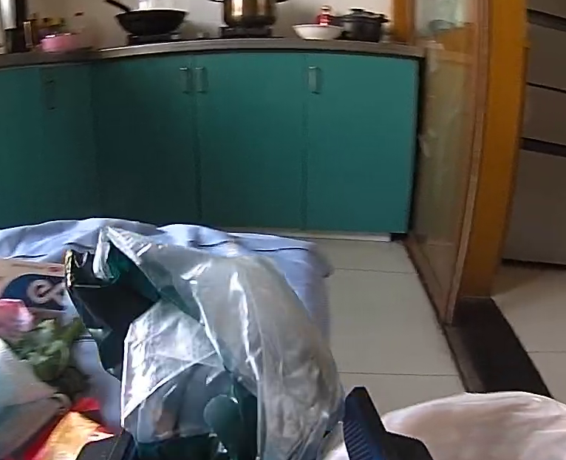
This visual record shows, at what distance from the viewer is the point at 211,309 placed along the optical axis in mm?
99

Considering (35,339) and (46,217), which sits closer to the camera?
(35,339)

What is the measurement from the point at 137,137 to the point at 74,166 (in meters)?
0.285

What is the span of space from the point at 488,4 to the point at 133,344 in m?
1.178

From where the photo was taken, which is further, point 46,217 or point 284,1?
point 284,1

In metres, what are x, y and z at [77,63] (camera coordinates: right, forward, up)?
(-0.759, 1.517, 0.651)

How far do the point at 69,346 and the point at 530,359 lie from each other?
3.843 ft

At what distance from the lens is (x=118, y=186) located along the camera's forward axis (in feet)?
5.921

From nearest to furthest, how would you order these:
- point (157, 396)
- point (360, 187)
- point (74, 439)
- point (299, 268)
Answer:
point (157, 396) < point (74, 439) < point (299, 268) < point (360, 187)

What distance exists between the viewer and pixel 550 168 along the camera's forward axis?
4.952 ft

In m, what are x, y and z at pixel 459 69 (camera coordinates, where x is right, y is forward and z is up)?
(0.518, 1.211, 0.481)

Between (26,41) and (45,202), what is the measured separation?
601 millimetres

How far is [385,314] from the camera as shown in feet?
4.338

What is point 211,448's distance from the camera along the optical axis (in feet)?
0.279

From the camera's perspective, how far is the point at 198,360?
0.092 meters

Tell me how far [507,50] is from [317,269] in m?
1.026

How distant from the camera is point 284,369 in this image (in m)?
0.095

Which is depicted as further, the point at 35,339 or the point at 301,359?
the point at 35,339

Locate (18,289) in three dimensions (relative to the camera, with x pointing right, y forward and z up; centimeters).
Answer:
(-20.3, 30.5, -4.1)

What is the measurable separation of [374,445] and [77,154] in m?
1.726

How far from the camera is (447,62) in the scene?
1.341 meters

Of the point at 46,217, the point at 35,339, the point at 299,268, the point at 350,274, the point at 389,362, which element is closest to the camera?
the point at 35,339

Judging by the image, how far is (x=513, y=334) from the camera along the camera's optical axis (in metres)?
1.194
